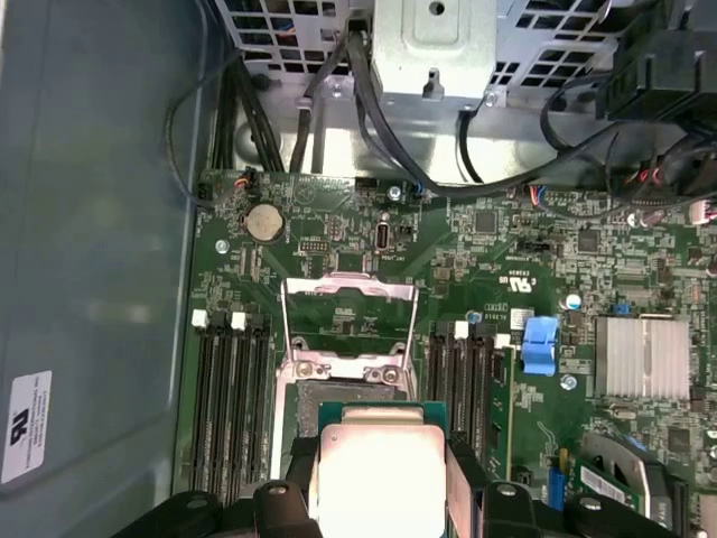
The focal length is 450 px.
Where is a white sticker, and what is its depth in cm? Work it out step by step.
Pixel: (25, 424)
Edges: (21, 475), (34, 373)
Size in pixels = √((34 - 21)² + (475 - 373)²) = 103 px
Physical size ≈ 3.0 cm
Depth = focal length · physical size / size in pixels = 450 · 3.0 / 103 = 13.1 cm
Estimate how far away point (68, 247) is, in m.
0.147
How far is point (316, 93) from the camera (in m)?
0.268
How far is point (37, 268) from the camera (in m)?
0.133
